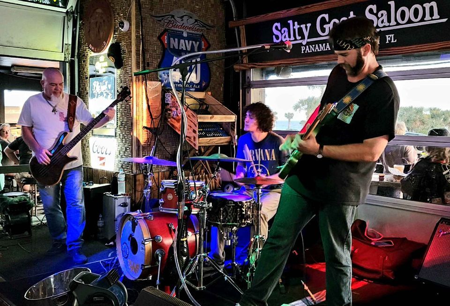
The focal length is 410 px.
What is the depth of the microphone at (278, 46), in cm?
250.6
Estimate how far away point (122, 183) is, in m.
5.15
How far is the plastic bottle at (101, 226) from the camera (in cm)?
505.9
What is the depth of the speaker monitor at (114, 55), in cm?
516.8
